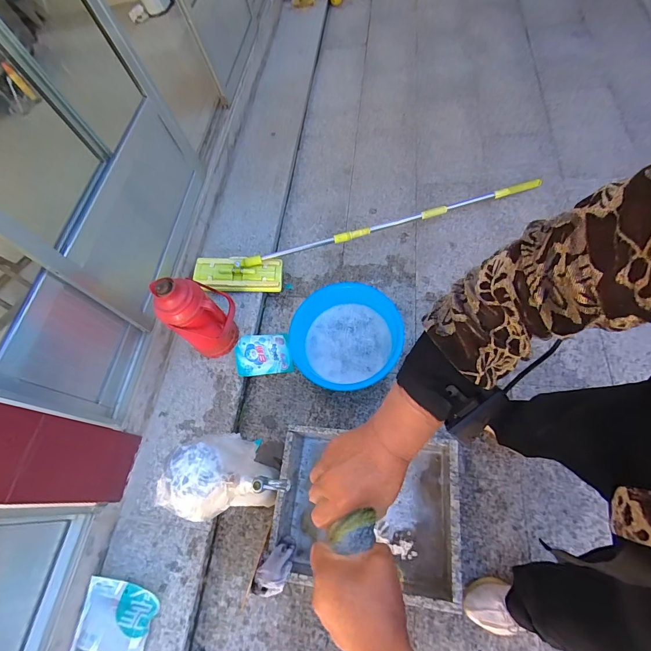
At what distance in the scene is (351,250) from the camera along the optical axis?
1489 millimetres

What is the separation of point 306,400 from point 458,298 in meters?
0.987

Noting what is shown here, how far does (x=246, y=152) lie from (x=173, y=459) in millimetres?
1563

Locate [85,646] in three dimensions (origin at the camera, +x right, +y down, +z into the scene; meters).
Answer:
(-0.611, 0.812, 0.961)

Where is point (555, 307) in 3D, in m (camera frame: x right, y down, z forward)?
(0.173, -0.015, 0.270)

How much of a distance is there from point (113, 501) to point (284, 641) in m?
0.616

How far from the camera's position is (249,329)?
1.318m

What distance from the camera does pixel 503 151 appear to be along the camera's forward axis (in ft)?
5.057

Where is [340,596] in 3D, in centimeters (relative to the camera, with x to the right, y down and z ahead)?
(1.3, 23.7, 32.9)

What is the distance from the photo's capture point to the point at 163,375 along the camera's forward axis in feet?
4.201

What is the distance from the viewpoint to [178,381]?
49.92 inches

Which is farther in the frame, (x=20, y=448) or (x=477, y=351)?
(x=20, y=448)

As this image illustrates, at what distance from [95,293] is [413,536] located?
3.672 feet

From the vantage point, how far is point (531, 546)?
978 mm

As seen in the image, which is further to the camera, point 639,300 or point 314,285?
point 314,285

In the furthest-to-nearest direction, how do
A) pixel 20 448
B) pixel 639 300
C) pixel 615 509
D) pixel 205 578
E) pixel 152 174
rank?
pixel 152 174 → pixel 205 578 → pixel 20 448 → pixel 615 509 → pixel 639 300

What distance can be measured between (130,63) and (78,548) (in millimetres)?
1456

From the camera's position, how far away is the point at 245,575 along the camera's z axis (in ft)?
3.510

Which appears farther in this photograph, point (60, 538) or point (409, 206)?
point (409, 206)

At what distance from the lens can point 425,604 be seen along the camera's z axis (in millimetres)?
832

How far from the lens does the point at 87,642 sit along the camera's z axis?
96.3cm

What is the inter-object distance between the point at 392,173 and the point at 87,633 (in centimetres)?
188.9

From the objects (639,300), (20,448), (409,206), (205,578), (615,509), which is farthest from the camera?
(409,206)
